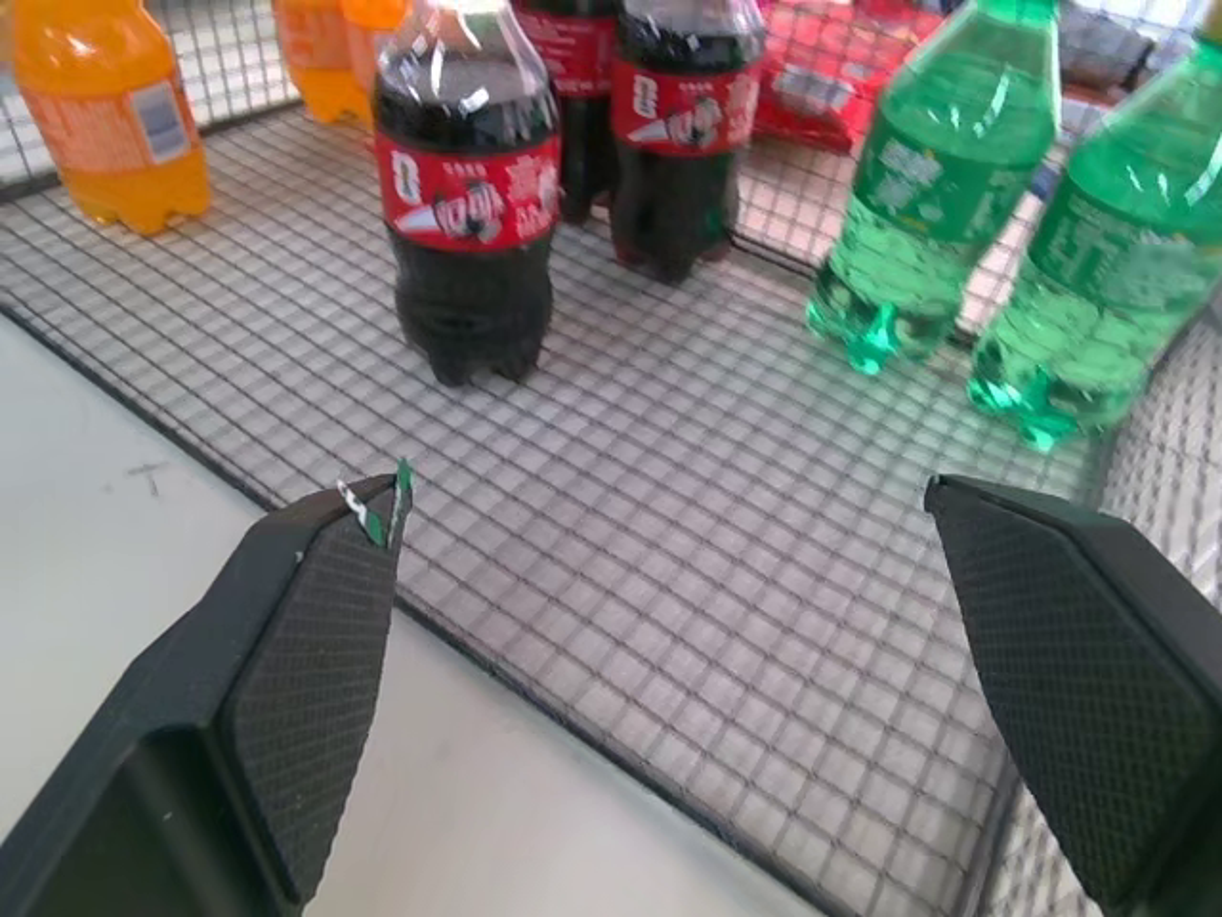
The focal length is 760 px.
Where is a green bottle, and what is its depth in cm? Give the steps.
Position in the image: (965, 119)
Endpoints: (868, 138), (1009, 214)
Span in pixels = √((1009 - 868)² + (214 - 138)²) = 160 px
True span ≈ 5.9 cm
Depth = focal length × true span / span in pixels = 760 × 5.9 / 160 = 28.0 cm
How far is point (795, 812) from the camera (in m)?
0.201
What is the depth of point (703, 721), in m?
0.218
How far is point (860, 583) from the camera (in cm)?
25.9
